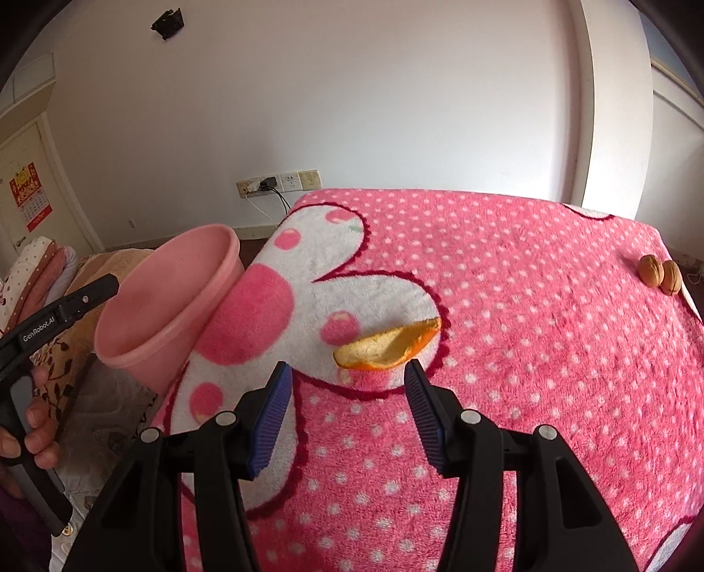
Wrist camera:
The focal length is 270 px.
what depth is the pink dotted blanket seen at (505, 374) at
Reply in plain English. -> Roughly 145 millimeters from the viewpoint.
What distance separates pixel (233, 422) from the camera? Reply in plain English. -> The camera is 73 millimeters from pixel (233, 422).
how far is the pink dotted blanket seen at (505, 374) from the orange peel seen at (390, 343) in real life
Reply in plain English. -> I'd say 78 millimeters.
